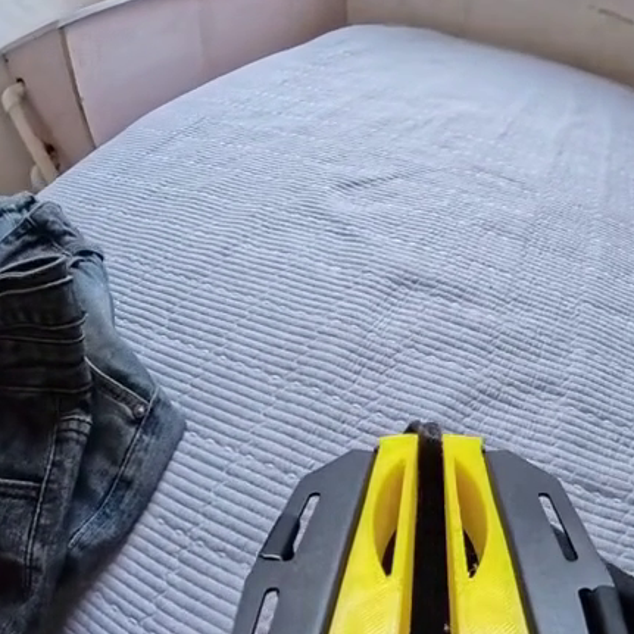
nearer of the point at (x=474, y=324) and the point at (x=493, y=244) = The point at (x=474, y=324)
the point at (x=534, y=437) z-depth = 12.9in
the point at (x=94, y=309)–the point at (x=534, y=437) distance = 16.4in
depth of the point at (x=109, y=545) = 11.6in
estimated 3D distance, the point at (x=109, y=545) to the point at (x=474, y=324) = 16.2in
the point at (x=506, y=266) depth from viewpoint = 19.5in
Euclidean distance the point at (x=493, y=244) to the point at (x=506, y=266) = 1.8in
